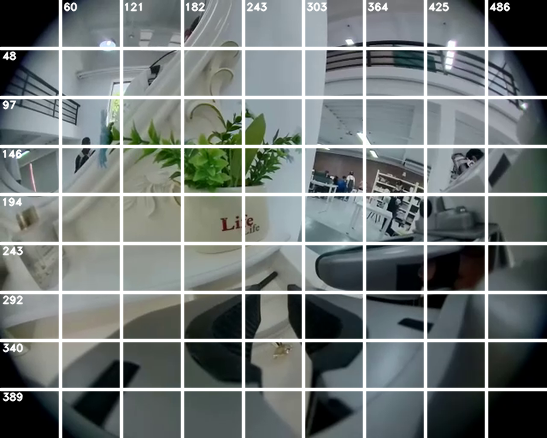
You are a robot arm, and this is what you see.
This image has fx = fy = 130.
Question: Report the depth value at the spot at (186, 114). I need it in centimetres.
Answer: 13.4 centimeters.

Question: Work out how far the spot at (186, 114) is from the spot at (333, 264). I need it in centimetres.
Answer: 25.6 centimeters.

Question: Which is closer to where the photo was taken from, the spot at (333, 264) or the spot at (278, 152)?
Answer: The spot at (333, 264).

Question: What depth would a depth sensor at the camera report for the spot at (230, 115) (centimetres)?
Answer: 20.5 centimeters.

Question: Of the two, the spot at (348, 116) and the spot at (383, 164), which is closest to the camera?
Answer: The spot at (348, 116).

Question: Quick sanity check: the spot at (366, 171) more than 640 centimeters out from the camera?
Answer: No.

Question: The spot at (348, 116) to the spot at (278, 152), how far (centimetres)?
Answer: 409.5 centimeters.

